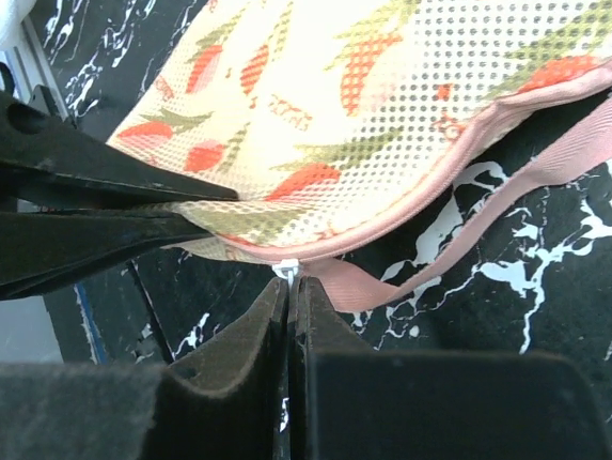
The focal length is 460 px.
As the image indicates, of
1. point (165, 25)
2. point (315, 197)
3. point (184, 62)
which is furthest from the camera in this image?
point (165, 25)

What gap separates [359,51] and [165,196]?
84 mm

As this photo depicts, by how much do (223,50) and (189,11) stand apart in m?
0.135

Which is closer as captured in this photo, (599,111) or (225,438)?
(225,438)

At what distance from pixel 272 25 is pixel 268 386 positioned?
0.503 ft

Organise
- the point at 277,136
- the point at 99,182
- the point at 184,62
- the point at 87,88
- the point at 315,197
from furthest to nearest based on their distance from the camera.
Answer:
the point at 87,88 > the point at 184,62 > the point at 277,136 > the point at 315,197 > the point at 99,182

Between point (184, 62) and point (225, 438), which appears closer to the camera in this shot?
point (225, 438)

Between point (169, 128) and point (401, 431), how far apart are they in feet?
0.657

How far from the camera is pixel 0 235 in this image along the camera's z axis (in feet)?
0.363

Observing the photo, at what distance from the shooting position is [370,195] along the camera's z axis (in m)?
0.150

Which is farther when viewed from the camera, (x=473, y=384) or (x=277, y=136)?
(x=277, y=136)

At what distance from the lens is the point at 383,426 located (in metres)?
0.032

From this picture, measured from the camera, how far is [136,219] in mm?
142

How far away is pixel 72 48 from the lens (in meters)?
0.441

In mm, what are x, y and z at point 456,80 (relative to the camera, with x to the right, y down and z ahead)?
(48, -47, 146)

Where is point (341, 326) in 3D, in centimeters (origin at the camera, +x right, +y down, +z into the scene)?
(0.8, 2.0, 9.8)

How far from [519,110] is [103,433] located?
0.149 m

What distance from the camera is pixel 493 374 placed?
0.033 metres

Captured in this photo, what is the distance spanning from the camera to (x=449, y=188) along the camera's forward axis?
0.187 meters

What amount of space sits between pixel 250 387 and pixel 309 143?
0.117m

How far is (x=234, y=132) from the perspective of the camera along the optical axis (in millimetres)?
193

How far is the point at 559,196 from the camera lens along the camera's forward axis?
16.0 cm

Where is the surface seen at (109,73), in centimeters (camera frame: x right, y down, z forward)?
(-16.2, -12.9, 38.5)
